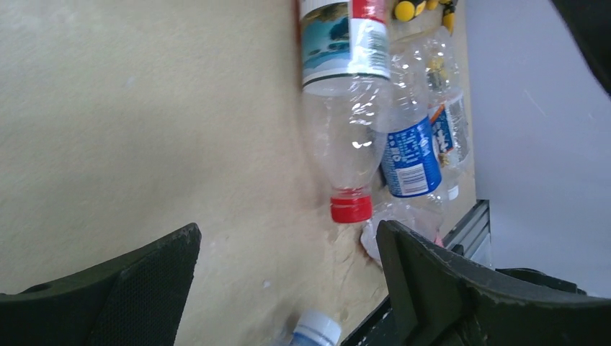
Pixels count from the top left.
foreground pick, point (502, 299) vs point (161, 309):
point (502, 299)
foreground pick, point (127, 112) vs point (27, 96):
point (27, 96)
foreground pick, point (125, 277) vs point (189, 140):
point (125, 277)
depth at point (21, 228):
126 millimetres
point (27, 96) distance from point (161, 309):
105 millimetres
